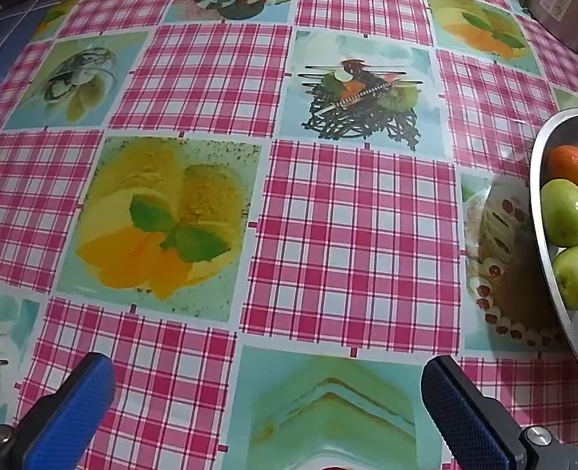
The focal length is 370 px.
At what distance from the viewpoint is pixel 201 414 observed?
16.7 cm

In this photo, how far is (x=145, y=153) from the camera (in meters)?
0.230

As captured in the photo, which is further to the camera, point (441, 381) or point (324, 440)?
point (324, 440)

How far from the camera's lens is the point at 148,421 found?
6.46 inches

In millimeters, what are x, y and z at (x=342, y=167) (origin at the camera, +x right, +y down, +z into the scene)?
(33, -42, 226)

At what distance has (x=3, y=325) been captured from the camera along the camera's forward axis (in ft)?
0.596

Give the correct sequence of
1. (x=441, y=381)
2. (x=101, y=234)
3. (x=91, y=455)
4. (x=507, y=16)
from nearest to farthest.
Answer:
(x=441, y=381) < (x=91, y=455) < (x=101, y=234) < (x=507, y=16)

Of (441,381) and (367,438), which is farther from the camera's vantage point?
(367,438)

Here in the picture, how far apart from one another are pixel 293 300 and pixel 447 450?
120 mm

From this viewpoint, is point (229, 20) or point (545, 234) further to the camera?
point (229, 20)

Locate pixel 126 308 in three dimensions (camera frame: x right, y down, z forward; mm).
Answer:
(-91, 41, 191)

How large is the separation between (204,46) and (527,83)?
0.937ft

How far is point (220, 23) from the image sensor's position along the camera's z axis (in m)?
0.281

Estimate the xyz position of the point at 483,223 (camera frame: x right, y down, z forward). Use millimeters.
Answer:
(125, -8, 214)

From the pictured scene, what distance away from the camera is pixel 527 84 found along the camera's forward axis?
0.265m

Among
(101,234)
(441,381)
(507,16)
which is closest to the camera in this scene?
(441,381)

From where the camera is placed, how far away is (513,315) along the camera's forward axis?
19.1cm

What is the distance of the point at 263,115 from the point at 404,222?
11.6 centimetres

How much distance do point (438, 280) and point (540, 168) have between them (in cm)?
11.6

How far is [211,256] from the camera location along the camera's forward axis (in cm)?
20.4

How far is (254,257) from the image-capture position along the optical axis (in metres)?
0.204

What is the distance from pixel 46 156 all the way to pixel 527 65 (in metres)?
0.426

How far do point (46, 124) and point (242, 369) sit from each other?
24.2cm
